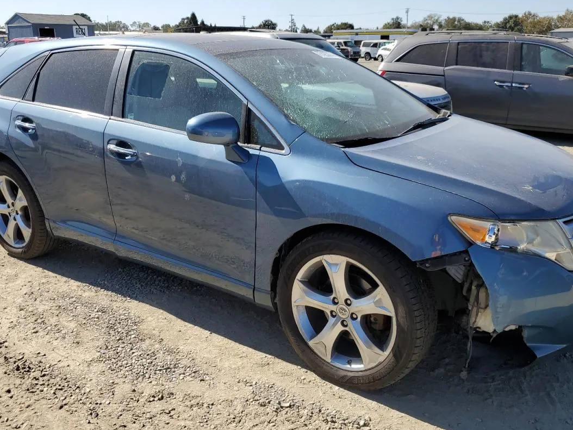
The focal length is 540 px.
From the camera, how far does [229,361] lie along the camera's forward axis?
3.02m

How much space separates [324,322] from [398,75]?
24.3ft

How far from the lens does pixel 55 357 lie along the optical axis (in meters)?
3.04

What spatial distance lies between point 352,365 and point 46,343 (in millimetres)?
1801

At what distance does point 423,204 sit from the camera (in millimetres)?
2408

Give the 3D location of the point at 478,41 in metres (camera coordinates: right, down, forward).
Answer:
(3.17, -2.86, 9.03)

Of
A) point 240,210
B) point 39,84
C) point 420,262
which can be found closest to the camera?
point 420,262

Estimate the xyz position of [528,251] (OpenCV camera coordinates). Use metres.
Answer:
(1.05, 0.16, 2.37)

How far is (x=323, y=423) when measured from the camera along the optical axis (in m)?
2.55

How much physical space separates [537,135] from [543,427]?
8170mm

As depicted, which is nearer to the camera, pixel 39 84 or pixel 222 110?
pixel 222 110

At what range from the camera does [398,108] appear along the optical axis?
3.53 m

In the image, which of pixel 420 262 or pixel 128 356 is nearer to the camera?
pixel 420 262

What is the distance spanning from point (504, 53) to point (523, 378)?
23.8ft

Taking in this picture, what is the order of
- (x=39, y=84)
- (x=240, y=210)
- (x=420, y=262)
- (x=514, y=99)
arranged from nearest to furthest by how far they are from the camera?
1. (x=420, y=262)
2. (x=240, y=210)
3. (x=39, y=84)
4. (x=514, y=99)

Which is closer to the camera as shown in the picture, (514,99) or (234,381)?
(234,381)

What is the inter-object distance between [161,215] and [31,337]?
108 centimetres

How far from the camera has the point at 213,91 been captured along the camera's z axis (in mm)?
3076

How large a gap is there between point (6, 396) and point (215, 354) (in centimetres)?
108

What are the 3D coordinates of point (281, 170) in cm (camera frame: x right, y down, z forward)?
(-3, -22, 275)

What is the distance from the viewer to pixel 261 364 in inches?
118

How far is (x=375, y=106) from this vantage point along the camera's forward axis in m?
3.43

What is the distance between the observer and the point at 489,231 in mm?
2337
